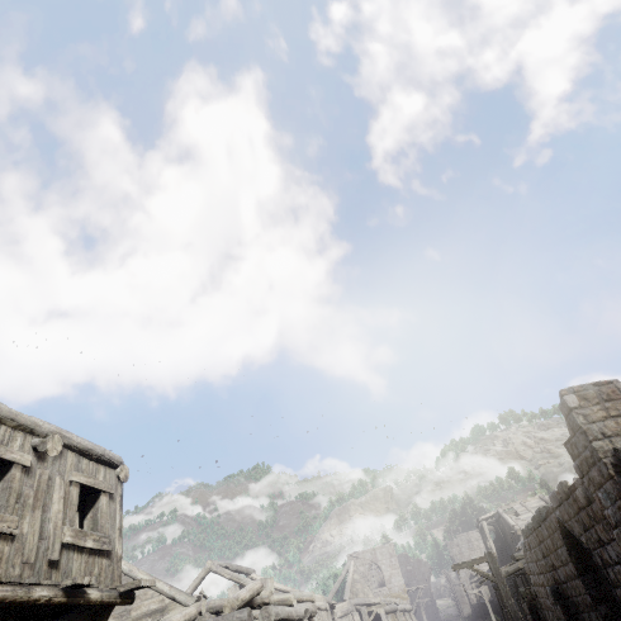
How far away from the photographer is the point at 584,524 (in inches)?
398

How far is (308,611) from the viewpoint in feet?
52.6

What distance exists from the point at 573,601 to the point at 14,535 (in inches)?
615

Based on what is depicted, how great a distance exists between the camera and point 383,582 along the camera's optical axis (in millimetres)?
51555

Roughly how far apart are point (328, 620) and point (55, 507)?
22819 millimetres

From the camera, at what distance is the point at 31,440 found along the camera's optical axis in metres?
8.20

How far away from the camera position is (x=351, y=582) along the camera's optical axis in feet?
107

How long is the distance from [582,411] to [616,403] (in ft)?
2.38

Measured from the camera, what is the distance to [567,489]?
34.5 ft

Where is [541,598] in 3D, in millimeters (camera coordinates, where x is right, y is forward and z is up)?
(9494, 15902, -11835)

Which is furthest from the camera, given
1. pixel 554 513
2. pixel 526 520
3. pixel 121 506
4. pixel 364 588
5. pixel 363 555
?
pixel 363 555

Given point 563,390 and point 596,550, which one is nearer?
point 563,390

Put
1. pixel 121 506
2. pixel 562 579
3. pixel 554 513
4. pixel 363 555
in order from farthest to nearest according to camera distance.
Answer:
pixel 363 555 → pixel 562 579 → pixel 554 513 → pixel 121 506

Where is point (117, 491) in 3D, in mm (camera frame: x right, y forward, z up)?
(-4681, 9950, -4440)

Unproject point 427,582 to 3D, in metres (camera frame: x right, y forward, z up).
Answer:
(19.65, 65.42, -45.37)

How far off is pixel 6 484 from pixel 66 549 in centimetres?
179

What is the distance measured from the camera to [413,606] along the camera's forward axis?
45493mm

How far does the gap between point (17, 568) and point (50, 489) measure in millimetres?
1514

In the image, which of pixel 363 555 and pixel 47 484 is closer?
pixel 47 484

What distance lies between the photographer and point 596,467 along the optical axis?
8174 millimetres

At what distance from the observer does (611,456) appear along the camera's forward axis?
25.9 feet

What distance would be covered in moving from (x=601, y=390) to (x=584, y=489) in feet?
9.12

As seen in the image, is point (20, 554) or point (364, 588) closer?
point (20, 554)
